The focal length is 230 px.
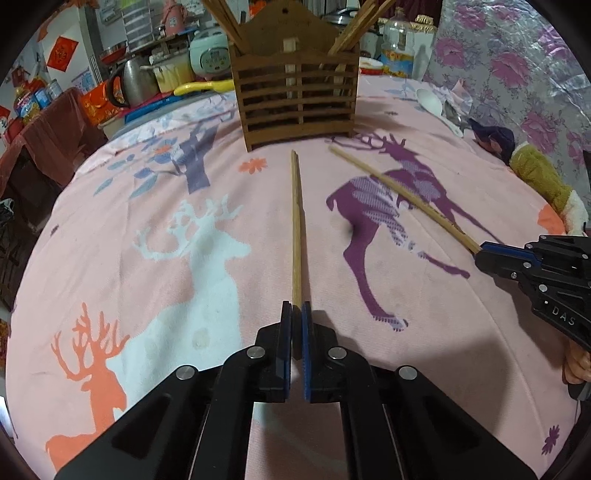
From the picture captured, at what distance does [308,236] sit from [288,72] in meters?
0.18

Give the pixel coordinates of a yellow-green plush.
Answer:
[539,177]

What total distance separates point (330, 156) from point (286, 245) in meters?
0.13

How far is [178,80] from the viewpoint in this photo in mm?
592

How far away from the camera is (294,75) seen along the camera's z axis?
0.19 m

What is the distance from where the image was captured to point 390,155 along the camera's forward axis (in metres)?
0.23

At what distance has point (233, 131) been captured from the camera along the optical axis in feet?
0.93

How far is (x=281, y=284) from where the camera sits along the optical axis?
14.4cm

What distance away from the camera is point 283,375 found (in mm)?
72

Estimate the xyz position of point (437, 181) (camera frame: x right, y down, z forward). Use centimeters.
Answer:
(15.2, -7.5, 20.4)

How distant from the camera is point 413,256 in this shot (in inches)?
6.07

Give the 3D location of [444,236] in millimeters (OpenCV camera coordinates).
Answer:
(125, -13, 164)

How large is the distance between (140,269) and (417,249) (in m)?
0.22

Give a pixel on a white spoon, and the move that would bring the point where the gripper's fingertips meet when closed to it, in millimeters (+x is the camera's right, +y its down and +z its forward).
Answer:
(432,102), offset (306, -370, 229)

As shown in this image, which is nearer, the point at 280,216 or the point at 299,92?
the point at 280,216

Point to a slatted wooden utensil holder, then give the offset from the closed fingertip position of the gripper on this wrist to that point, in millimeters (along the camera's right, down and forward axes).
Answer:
(297, 92), offset (2, -213, 80)

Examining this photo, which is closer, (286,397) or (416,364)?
(286,397)

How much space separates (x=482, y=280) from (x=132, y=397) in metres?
0.27

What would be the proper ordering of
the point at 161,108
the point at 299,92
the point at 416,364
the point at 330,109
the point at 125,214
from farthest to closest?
the point at 161,108, the point at 330,109, the point at 299,92, the point at 125,214, the point at 416,364

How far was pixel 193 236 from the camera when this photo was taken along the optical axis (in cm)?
16.8
